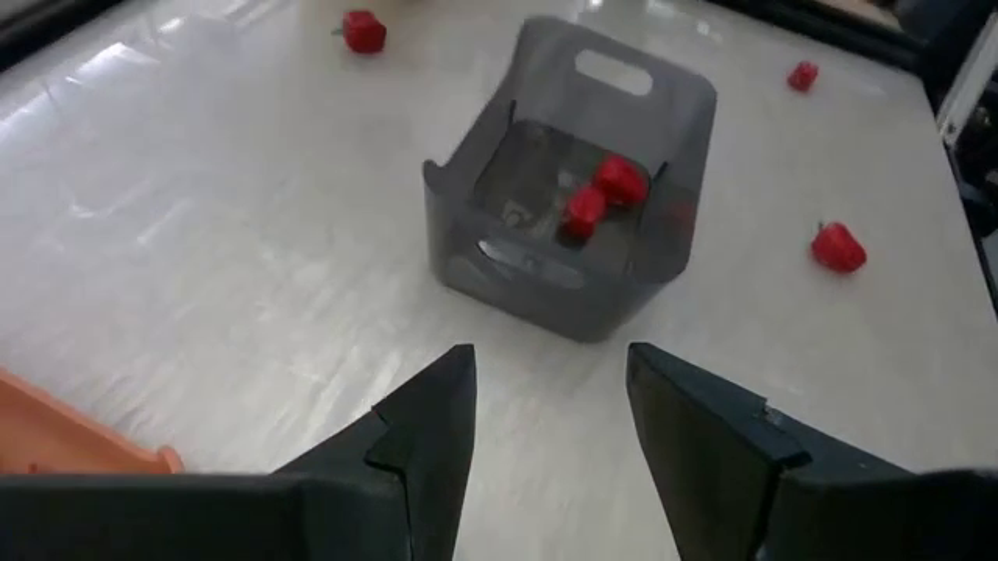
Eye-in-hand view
**Question:** How would the gripper need to translate, in its own coordinates, for its tips to touch the terracotta basket at (53, 443)? In cm, please. Roughly is fine.
**Answer:** left: 20, down: 8, forward: 8

**Question:** How would the gripper need to translate, in its own coordinates, for its tips to touch the grey basket at (559, 119)? In cm, please. Roughly is fine.
**Answer:** right: 3, up: 4, forward: 32

**Question:** The red berry at (839, 254) is on the left or the right of the end effector?
**Answer:** right

